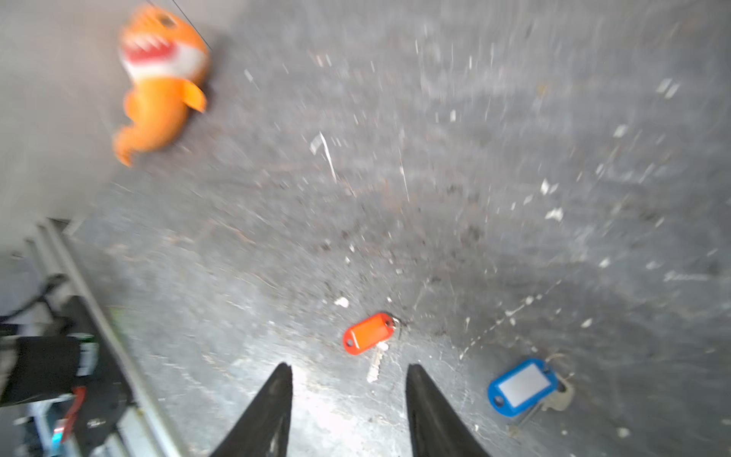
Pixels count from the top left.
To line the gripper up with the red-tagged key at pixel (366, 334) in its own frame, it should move 2 cm to the right and 9 cm down.
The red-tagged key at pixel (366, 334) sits 14 cm from the gripper's fingertips.
